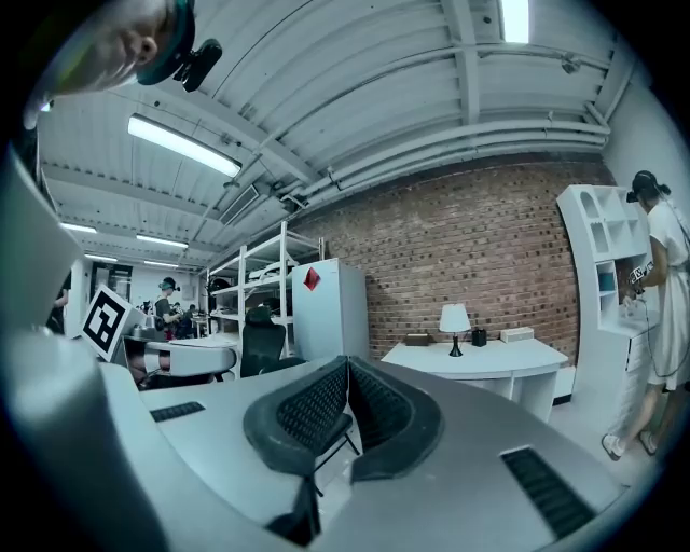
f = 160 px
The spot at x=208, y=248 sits 12.3 feet from the camera.
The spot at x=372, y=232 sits 5.9 feet from the camera.
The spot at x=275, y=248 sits 5.9 feet from the camera.
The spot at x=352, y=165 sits 4.9 feet from the camera.
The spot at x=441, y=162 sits 4.6 feet from the camera.
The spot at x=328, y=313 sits 4.1 feet from the camera.
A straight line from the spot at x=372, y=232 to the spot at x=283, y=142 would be 4.9 feet long.
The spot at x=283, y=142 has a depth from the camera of 4.8 feet.
